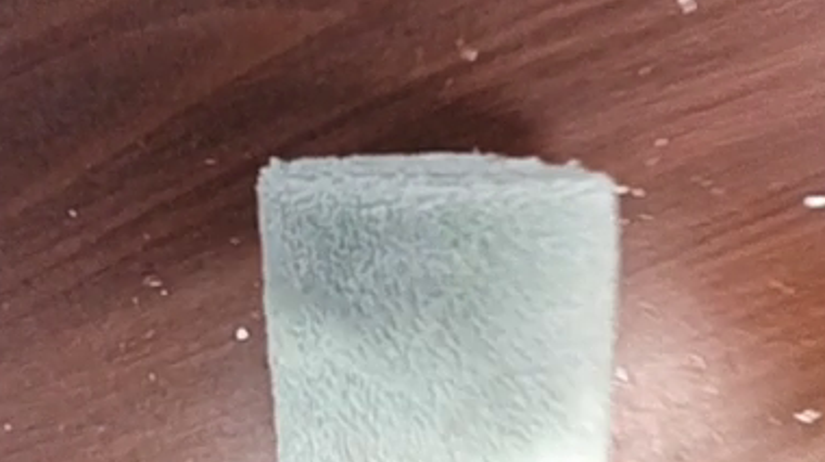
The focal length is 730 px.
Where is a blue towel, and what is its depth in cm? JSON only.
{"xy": [441, 287], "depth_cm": 13.5}
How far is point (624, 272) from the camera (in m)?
0.19
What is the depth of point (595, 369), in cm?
14.7
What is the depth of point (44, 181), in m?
0.18
